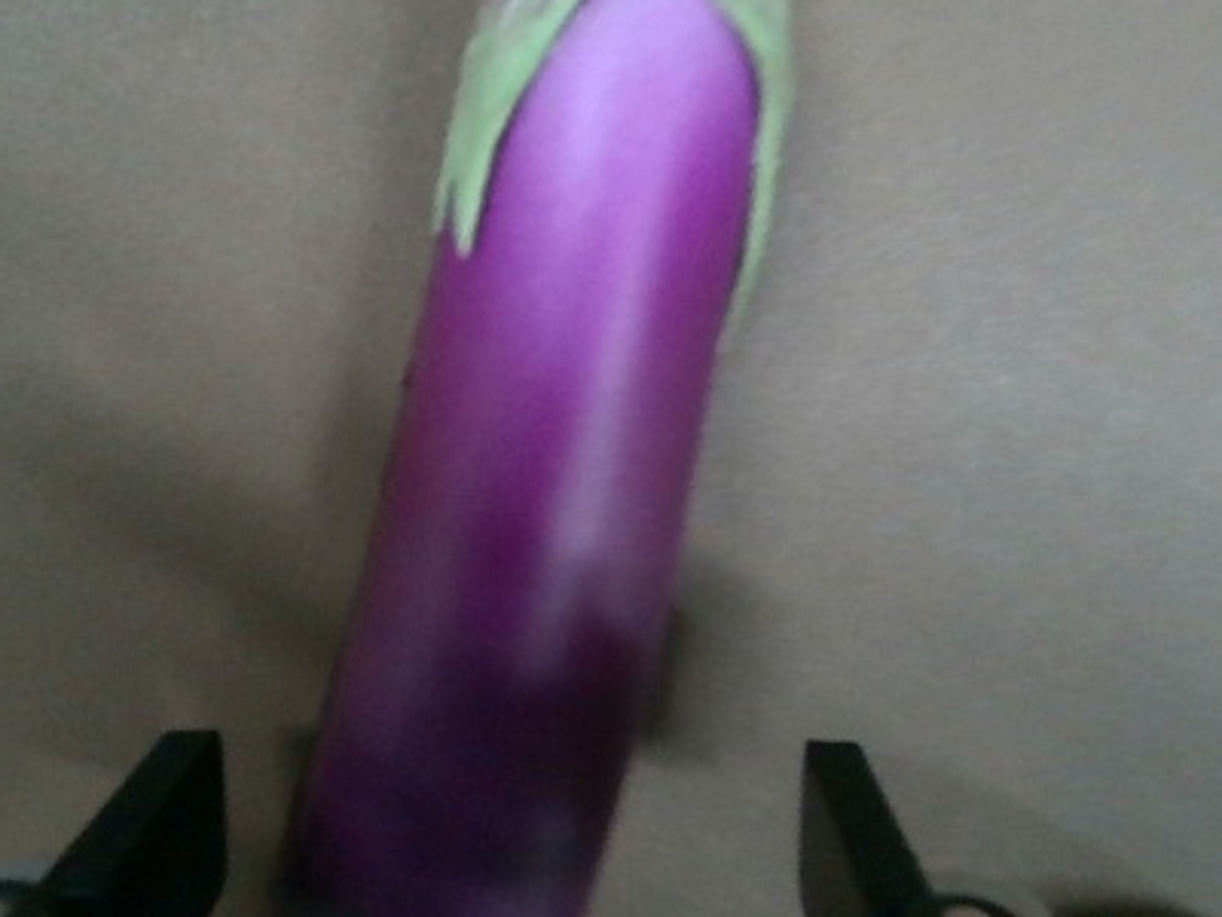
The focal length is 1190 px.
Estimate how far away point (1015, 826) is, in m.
0.17
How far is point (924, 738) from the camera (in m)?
0.17
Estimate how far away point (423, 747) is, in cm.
12.6
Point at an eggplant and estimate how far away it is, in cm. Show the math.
Location: (578, 426)
Edges: (414, 346), (701, 422)
Span in the image = √((701 − 414)² + (422 − 346)²) = 297 px
Actual span ≈ 3.2 cm
Depth = focal length × actual span / span in the image = 1190 × 3.2 / 297 = 12.8 cm
